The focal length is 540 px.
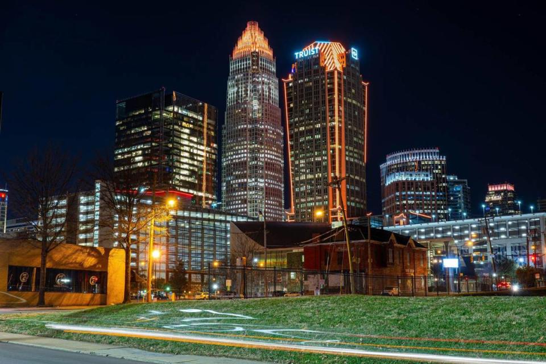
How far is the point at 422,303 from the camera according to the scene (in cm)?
1906

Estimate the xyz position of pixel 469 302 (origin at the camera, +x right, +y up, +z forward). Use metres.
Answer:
(6.70, -4.12, 18.41)

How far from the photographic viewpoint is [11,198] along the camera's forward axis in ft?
162

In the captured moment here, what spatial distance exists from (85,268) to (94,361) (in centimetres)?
3714

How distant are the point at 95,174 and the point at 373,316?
33660 mm

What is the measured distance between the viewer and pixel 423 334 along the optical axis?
1507 centimetres

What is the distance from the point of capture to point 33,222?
49.4 metres

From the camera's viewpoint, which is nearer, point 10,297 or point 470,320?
point 470,320

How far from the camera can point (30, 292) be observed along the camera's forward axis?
4531 cm

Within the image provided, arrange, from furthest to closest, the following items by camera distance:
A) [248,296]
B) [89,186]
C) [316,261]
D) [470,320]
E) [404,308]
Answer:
1. [316,261]
2. [89,186]
3. [248,296]
4. [404,308]
5. [470,320]

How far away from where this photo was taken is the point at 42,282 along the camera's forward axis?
145ft

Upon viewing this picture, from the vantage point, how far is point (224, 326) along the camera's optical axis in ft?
64.0

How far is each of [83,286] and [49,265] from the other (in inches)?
155

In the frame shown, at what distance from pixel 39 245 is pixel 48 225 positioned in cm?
310

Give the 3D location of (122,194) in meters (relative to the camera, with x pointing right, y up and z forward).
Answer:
(-12.80, -1.09, 45.97)

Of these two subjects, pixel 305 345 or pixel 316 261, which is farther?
pixel 316 261

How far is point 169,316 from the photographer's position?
23203 mm

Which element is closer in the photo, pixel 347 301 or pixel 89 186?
pixel 347 301

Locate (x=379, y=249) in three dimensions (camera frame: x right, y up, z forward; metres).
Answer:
(13.99, -8.96, 71.25)

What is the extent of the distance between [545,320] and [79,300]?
140 ft

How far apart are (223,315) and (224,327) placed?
3.00 metres

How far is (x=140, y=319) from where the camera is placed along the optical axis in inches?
900

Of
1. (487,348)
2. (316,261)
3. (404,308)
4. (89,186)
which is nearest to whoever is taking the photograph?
(487,348)
